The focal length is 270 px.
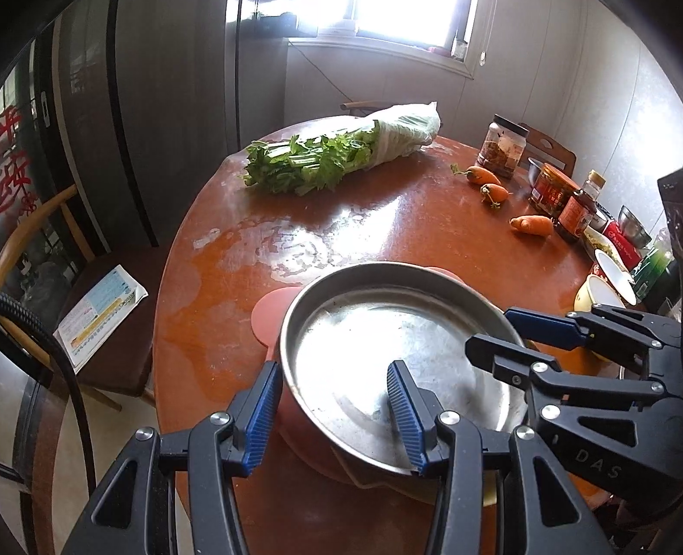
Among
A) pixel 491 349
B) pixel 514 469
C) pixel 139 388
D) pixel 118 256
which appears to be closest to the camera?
pixel 514 469

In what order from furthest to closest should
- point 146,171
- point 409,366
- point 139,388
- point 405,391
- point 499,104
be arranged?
point 499,104
point 146,171
point 139,388
point 409,366
point 405,391

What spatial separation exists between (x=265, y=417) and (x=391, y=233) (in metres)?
0.23

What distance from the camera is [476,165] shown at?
52.5 centimetres

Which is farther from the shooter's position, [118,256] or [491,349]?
[118,256]

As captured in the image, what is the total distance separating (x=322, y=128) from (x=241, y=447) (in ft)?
1.94

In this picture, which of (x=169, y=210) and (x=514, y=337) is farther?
(x=169, y=210)

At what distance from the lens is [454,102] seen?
107.0 cm

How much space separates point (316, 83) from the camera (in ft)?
3.50

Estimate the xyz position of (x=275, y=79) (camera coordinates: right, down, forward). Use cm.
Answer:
(-28.3, -88.5, 91.4)

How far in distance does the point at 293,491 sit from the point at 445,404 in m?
0.10

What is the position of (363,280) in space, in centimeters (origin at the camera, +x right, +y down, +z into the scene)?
(1.4, 0.2, 17.1)

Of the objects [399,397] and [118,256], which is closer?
[399,397]

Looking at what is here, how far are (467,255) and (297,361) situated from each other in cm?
22.3

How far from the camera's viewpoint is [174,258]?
21.0 cm

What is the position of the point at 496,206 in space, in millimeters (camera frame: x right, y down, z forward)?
(243, -116, 358)

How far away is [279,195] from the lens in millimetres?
296

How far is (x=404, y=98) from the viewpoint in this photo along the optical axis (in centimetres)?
110.4

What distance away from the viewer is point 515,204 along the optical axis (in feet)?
1.36

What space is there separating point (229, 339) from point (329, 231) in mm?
143

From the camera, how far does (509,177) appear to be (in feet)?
1.70

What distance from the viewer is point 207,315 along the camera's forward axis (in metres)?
0.18
